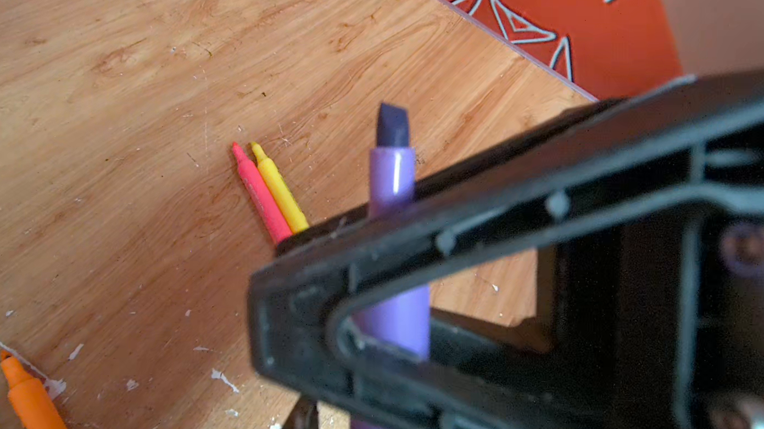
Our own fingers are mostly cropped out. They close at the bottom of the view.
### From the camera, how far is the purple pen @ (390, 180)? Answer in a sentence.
The purple pen @ (390, 180) has a depth from the camera of 69 millimetres.

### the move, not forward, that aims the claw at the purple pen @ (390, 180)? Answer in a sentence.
For the TCP to aim directly at the purple pen @ (390, 180), the required in-plane correction is 4 millimetres to the right and 60 millimetres up.

